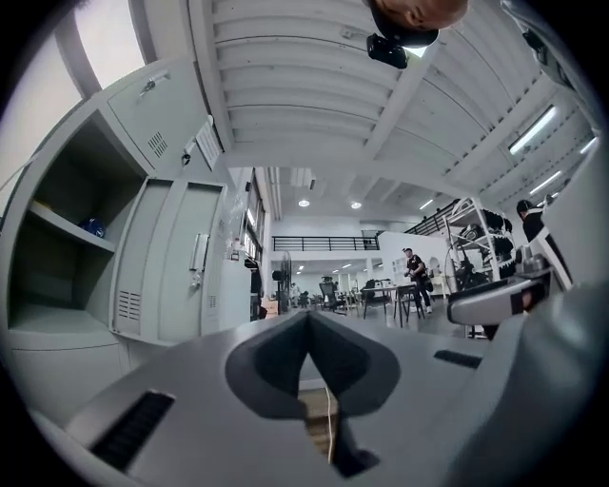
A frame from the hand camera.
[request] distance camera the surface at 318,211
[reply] 511.0 centimeters
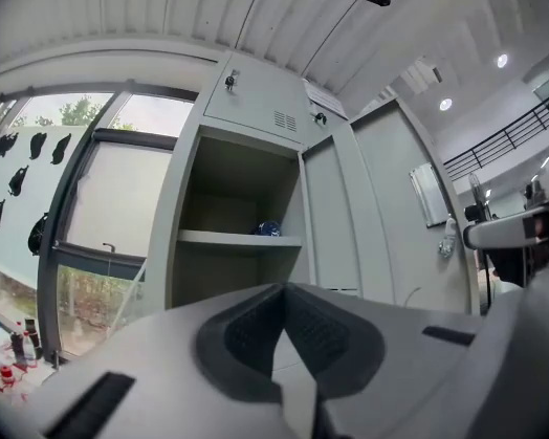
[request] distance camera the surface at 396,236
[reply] 19.8 centimeters
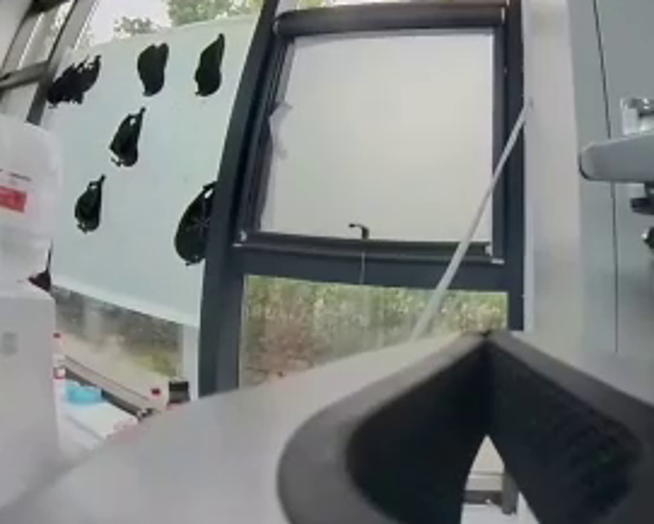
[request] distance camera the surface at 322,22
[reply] 114.8 centimeters
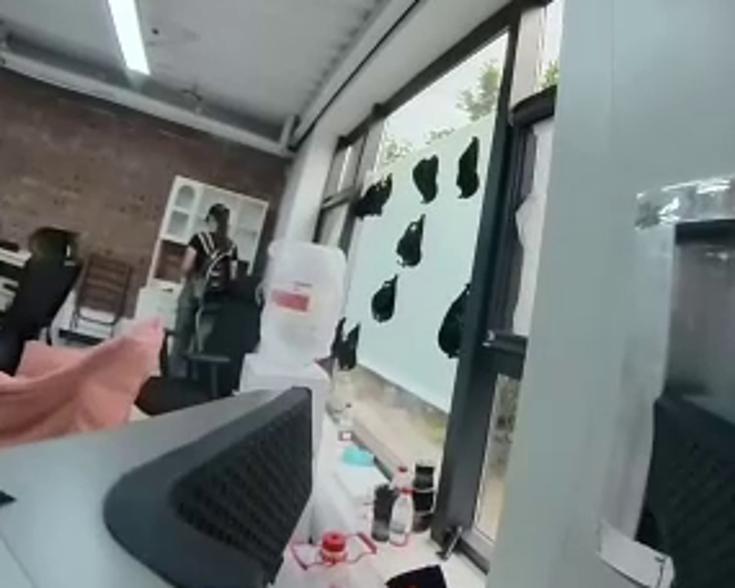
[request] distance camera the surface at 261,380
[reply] 143.1 centimeters
